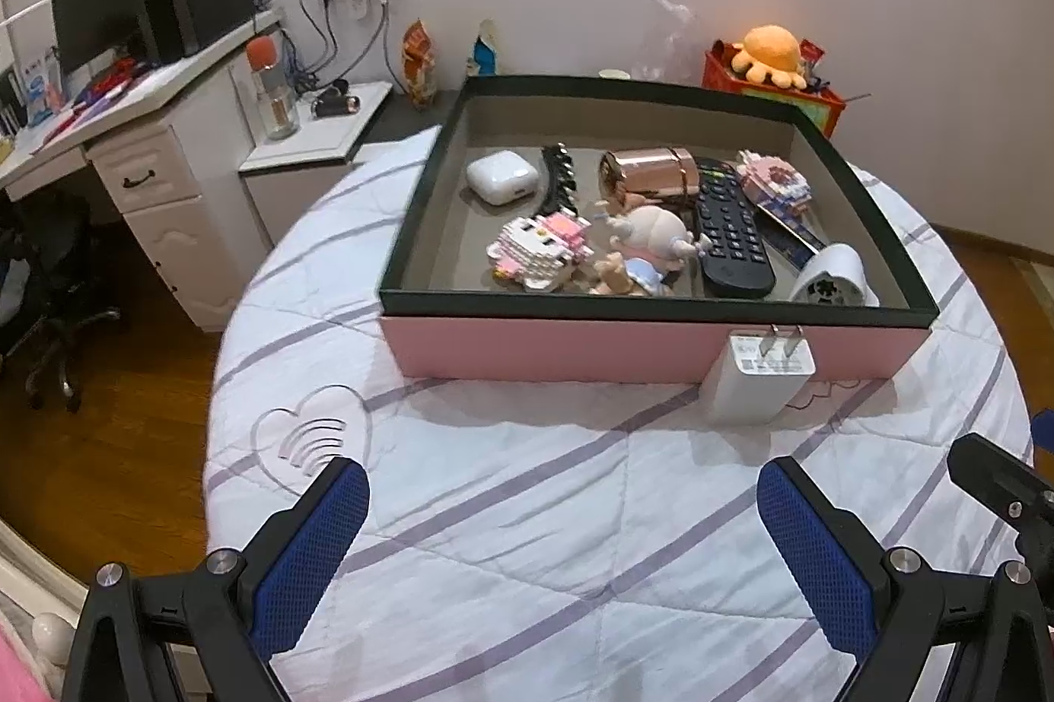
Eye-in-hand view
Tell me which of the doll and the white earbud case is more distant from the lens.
the white earbud case
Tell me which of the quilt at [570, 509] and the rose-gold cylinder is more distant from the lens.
the rose-gold cylinder
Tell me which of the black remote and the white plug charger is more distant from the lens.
the black remote
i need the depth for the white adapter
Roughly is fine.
about 20 centimetres
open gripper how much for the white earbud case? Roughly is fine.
about 4 centimetres
